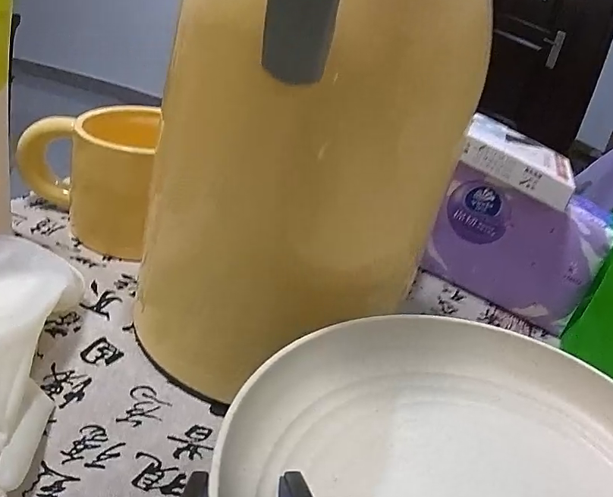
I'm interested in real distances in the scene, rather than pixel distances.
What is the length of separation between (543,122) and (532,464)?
4559 millimetres

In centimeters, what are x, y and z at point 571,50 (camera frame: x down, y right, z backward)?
(-162.3, 208.5, -393.7)

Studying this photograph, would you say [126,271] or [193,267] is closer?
[193,267]

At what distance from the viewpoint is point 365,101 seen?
0.194 meters

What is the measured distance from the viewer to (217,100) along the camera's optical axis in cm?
20.4

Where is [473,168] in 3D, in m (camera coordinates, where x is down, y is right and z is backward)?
(-0.059, 0.118, -0.390)

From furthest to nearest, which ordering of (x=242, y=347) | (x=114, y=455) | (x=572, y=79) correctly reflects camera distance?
(x=572, y=79) → (x=242, y=347) → (x=114, y=455)

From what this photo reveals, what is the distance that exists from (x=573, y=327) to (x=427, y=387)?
0.725ft

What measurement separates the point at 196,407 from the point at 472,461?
0.426 ft

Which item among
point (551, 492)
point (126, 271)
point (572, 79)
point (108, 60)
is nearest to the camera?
point (551, 492)

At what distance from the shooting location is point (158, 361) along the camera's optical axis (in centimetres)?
26.7

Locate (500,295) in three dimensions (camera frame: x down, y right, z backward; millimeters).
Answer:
(32, 150, -420)

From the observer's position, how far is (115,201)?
1.089ft

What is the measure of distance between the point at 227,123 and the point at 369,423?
0.120 metres

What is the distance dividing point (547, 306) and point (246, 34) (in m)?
0.320

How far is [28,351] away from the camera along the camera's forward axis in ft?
0.729

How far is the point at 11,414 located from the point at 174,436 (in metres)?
0.073

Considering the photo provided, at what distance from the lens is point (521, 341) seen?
0.224 metres

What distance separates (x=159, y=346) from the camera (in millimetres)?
264

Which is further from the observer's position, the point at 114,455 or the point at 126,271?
the point at 126,271

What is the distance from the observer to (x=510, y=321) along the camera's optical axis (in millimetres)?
415

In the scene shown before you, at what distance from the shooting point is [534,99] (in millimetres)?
4194

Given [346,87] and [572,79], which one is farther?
[572,79]
